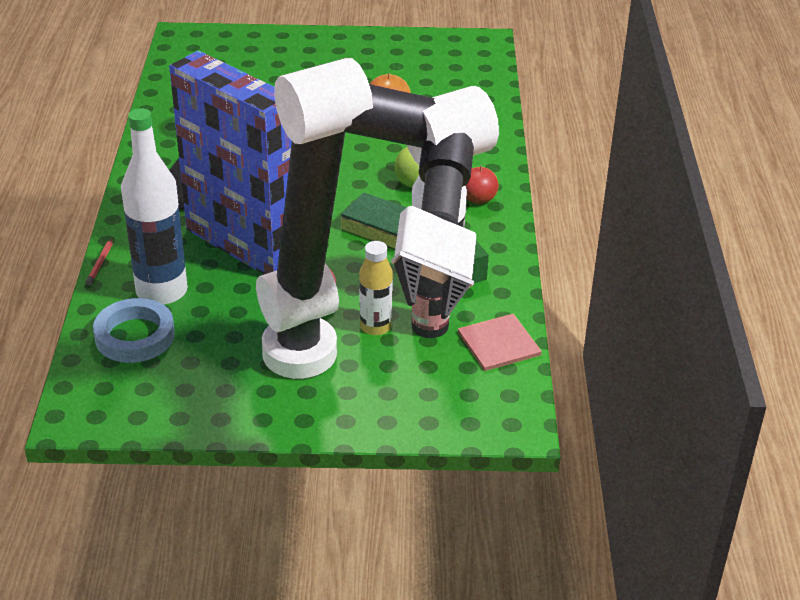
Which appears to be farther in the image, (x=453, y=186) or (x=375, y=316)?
(x=375, y=316)

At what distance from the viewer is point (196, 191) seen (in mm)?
2039

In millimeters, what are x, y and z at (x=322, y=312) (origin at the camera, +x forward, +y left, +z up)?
(1811, 104, -17)

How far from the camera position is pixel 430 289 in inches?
73.53

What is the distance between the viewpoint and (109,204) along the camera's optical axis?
2162mm

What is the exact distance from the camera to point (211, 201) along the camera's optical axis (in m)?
2.02

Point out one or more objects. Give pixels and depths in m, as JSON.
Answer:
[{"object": "box", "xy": [230, 158], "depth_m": 1.938}, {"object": "bottle", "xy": [375, 290], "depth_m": 1.874}]

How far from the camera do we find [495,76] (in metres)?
2.49

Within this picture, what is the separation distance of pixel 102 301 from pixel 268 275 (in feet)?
1.05

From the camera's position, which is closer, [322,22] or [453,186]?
[453,186]

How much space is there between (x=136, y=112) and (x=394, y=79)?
0.64 meters

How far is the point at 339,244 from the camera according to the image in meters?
2.09

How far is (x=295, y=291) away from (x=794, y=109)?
271.0 cm

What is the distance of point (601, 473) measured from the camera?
286.8 centimetres

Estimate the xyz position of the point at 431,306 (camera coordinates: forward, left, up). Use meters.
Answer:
(1.885, -0.044, -0.009)

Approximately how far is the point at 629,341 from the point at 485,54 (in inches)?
23.95

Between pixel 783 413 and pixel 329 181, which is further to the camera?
pixel 783 413

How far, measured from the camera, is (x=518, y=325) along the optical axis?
193.6cm
